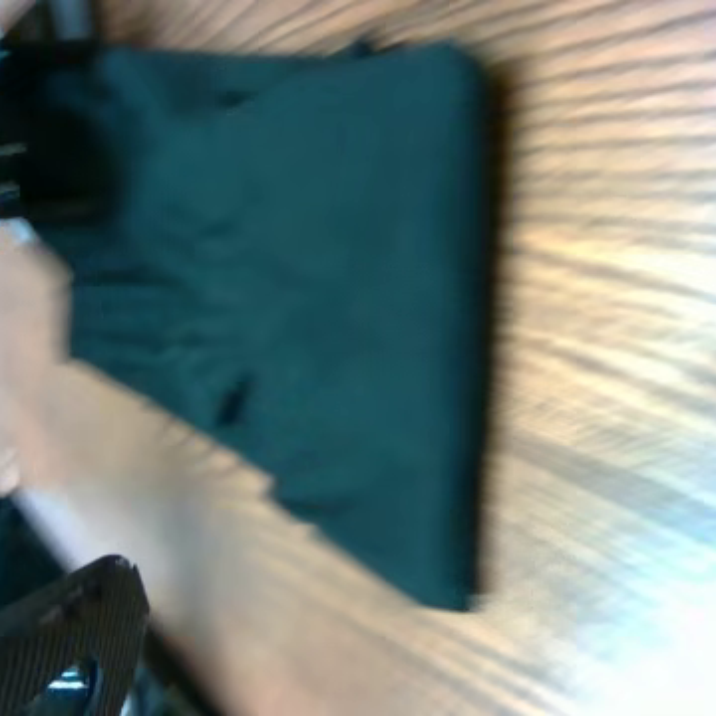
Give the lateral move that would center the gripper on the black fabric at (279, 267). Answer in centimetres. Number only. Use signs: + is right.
-8.0
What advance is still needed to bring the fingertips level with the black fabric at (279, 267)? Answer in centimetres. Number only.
22.5
